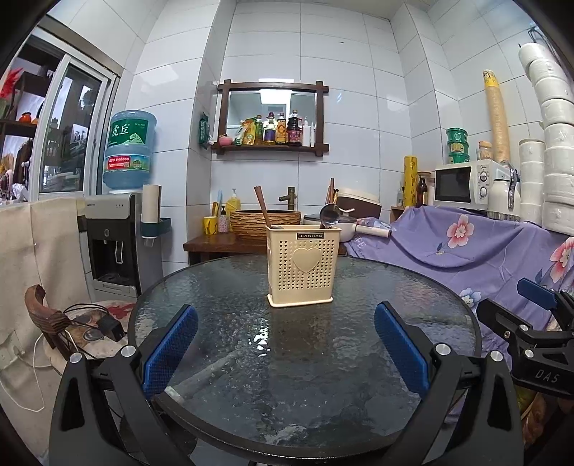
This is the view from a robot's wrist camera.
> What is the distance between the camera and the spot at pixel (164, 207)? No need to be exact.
1026 millimeters.
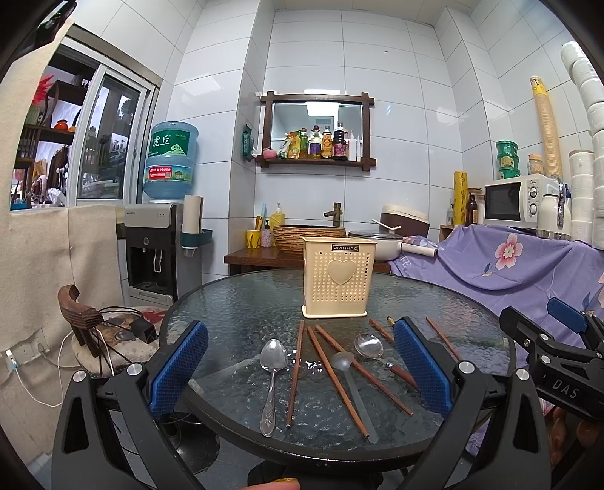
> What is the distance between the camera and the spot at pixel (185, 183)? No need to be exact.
998 millimeters.
